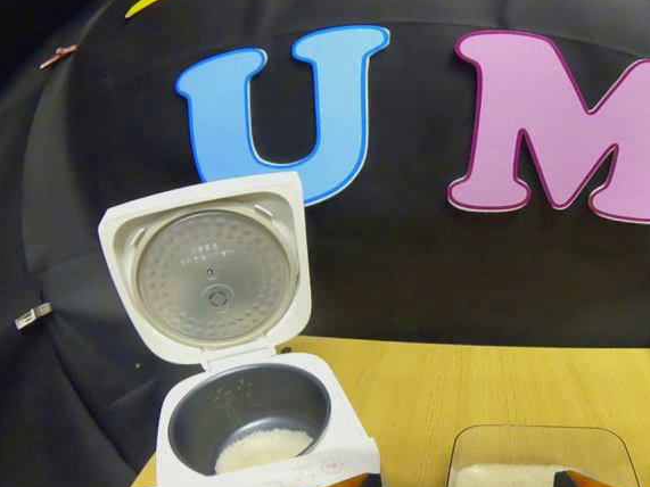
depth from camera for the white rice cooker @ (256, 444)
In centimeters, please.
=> 43.8 cm from the camera.
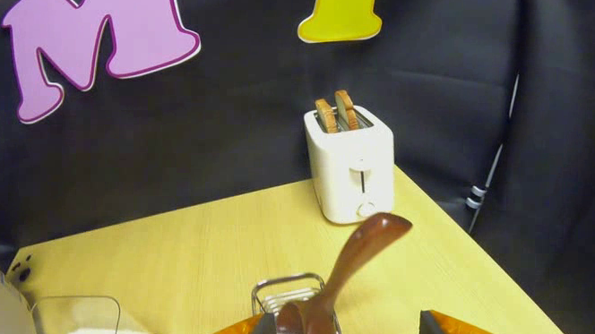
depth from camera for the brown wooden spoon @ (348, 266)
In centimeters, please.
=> 19.7 cm from the camera.
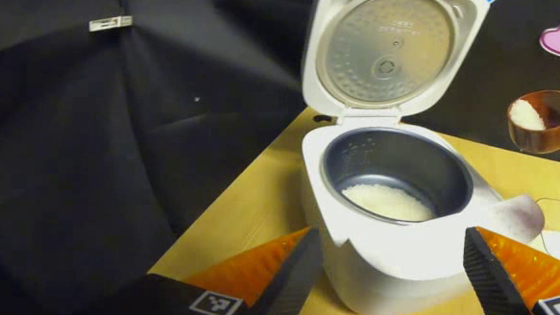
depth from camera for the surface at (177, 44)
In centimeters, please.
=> 65.2 cm from the camera.
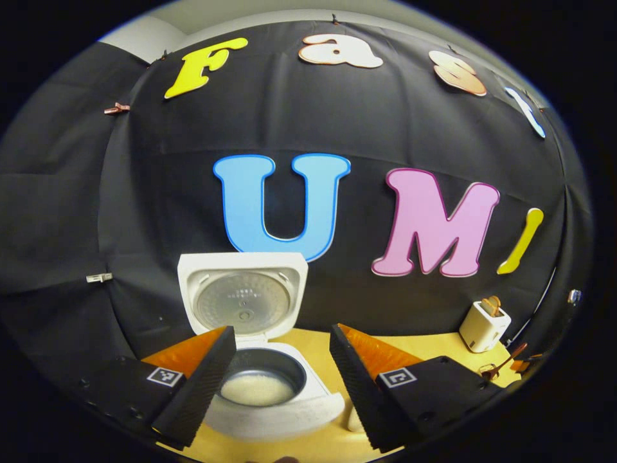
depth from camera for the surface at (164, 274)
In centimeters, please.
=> 60.6 cm from the camera.
